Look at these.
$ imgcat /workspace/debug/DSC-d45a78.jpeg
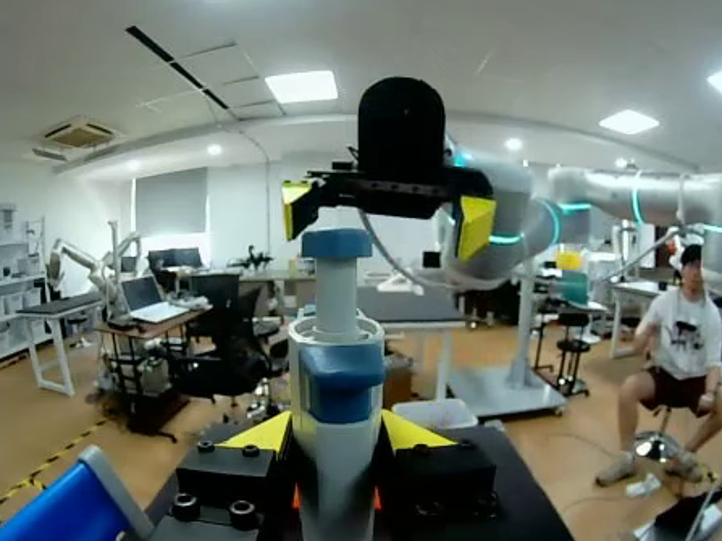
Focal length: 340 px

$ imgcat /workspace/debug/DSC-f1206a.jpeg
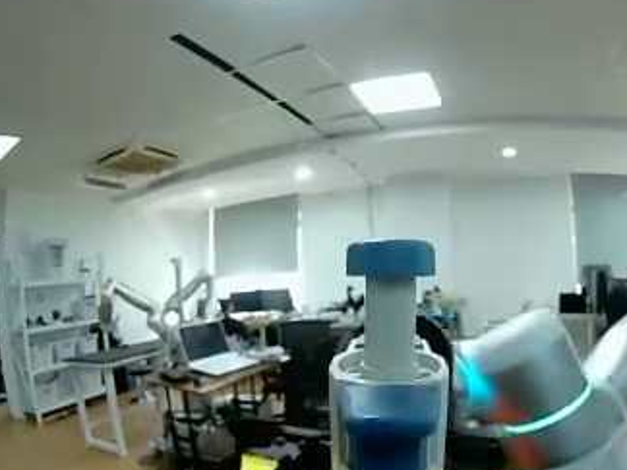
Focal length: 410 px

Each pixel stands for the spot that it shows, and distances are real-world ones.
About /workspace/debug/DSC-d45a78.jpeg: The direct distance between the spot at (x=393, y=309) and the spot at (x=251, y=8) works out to 207 cm.
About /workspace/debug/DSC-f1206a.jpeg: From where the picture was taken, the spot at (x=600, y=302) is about 394 cm away.
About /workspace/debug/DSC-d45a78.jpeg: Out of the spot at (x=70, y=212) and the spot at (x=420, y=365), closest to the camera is the spot at (x=420, y=365).
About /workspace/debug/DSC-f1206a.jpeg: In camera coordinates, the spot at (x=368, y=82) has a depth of 283 cm.
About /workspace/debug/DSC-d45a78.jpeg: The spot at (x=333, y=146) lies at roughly 475 cm from the camera.
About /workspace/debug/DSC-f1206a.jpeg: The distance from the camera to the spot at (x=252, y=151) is 437 cm.
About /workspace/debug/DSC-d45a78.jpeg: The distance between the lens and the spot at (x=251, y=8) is 155 cm.
